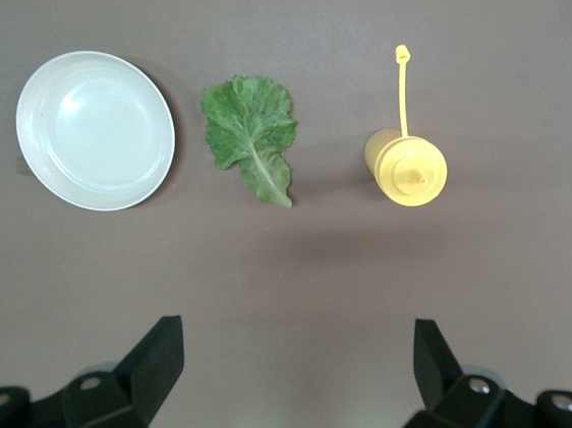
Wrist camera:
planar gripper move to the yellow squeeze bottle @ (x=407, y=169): 3 in to the right and 2 in up.
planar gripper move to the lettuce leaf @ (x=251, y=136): 3 in to the left and 3 in up.
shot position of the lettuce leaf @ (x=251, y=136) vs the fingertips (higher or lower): Higher.
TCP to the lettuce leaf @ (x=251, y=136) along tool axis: 14 in.
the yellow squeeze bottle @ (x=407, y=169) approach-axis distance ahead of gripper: 7 in.
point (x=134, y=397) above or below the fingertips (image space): Below.
